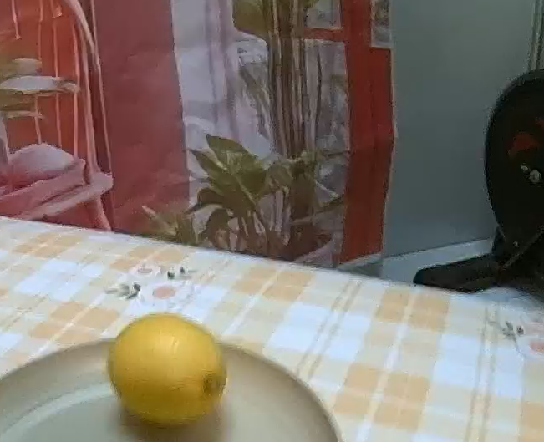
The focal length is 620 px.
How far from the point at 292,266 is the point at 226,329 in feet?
0.338

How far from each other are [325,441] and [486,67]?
4.609ft

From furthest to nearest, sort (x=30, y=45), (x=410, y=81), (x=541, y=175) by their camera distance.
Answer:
(x=410, y=81) > (x=541, y=175) > (x=30, y=45)

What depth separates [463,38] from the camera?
1.435m

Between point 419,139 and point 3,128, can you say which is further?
point 419,139

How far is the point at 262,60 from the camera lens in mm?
885

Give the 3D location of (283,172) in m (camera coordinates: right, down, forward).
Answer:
(0.019, -0.075, 0.962)

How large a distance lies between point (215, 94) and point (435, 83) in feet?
2.545

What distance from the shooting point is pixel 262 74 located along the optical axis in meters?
0.893

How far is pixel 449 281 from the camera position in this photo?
55.27 inches

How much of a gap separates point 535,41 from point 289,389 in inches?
58.49

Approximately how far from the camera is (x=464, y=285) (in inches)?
55.62

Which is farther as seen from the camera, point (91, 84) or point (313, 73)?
point (313, 73)

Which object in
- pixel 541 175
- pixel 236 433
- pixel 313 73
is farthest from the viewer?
pixel 541 175

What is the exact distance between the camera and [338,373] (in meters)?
0.358

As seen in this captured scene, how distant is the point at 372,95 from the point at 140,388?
2.664ft

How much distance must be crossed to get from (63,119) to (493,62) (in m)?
1.132

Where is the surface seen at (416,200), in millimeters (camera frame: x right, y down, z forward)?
(363, -61, 1547)

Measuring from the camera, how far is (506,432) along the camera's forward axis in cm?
30.9

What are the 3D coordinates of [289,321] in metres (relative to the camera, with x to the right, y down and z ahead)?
(0.012, 0.066, 0.411)

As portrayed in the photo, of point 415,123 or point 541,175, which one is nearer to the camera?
point 541,175

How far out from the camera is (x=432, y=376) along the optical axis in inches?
14.00

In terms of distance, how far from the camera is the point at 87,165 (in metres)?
0.787
